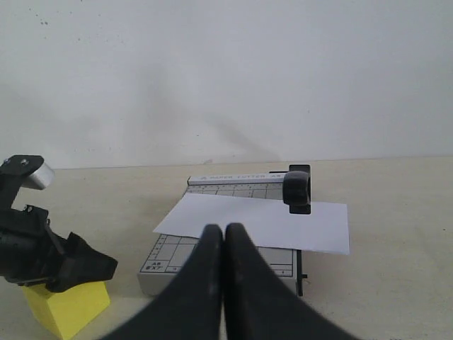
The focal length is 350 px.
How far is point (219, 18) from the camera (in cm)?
60.5
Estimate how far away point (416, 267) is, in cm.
39.8
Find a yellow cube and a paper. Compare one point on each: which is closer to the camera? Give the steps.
Yellow cube: at (65, 312), depth ≈ 36.6 cm
Paper: at (321, 230), depth ≈ 42.0 cm
Depths: 36.6 < 42.0
Closer to the camera: yellow cube
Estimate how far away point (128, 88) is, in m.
0.701
